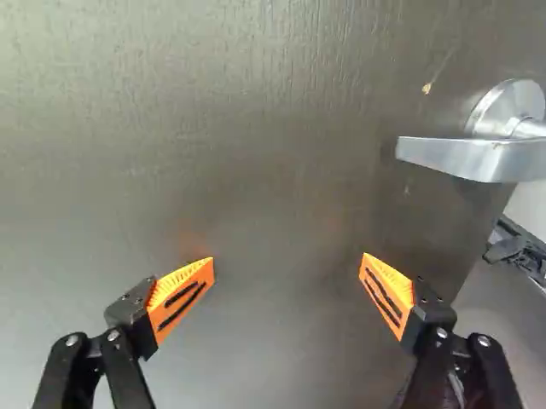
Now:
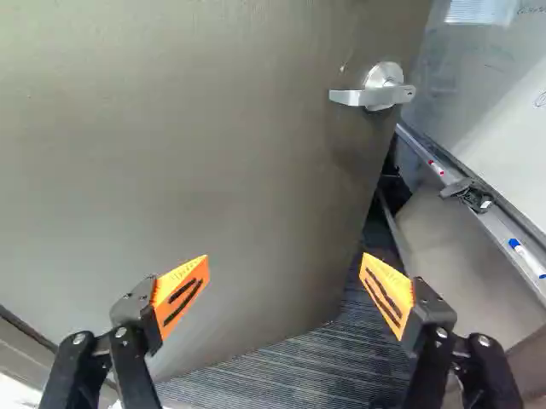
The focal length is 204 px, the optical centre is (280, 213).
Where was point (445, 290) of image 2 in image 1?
hidden
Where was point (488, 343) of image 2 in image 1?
on the gripper
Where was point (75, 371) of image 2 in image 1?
on the gripper
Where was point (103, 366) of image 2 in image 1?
on the gripper
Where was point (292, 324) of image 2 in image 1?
out of view
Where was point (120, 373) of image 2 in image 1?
on the gripper
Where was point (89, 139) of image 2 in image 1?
out of view
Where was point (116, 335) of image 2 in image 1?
on the gripper
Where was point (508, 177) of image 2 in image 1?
out of view
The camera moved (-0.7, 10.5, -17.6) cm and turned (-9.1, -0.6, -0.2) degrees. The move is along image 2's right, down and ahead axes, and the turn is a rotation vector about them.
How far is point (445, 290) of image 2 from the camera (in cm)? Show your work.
Match in image 1: hidden, so can't triangulate
Depth by eye ≈ 93.9 cm
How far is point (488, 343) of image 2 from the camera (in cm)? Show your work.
Match in image 1: it moves with the camera, so can't triangulate
Depth by eye ≈ 9.6 cm
